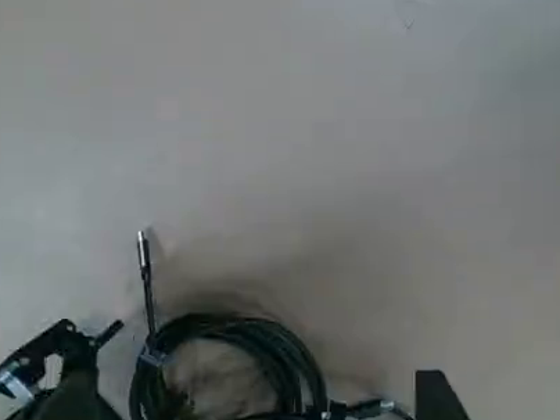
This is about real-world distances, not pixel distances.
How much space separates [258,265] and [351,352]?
10.3cm

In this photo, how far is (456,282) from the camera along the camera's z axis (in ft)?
1.342

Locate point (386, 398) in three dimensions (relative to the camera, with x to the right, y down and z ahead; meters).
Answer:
(0.086, 0.153, 0.440)

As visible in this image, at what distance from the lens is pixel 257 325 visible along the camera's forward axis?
431 millimetres

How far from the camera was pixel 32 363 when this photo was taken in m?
0.415

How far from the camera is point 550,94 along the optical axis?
36.8 cm

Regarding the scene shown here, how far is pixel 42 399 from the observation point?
408 mm

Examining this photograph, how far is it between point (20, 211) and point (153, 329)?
0.477ft

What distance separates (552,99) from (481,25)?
72 mm

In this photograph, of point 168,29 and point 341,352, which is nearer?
point 168,29

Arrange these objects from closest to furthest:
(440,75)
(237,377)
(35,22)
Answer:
(440,75), (35,22), (237,377)

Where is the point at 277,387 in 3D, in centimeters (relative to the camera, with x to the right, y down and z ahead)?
(-0.2, 14.3, 43.9)

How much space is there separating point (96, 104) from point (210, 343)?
0.211 m

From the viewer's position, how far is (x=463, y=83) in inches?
14.74

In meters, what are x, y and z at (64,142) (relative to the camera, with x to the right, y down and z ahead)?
(-0.170, -0.054, 0.423)

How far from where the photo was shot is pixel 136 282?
17.49 inches

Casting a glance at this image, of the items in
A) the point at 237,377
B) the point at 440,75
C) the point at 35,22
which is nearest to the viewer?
the point at 440,75

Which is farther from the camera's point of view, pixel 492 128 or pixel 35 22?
pixel 35 22

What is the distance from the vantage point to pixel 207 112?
1.322ft

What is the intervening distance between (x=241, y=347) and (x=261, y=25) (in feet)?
0.814

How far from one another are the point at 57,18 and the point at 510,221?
37.1cm

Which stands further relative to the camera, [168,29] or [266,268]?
[266,268]

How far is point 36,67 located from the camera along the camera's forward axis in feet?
1.350
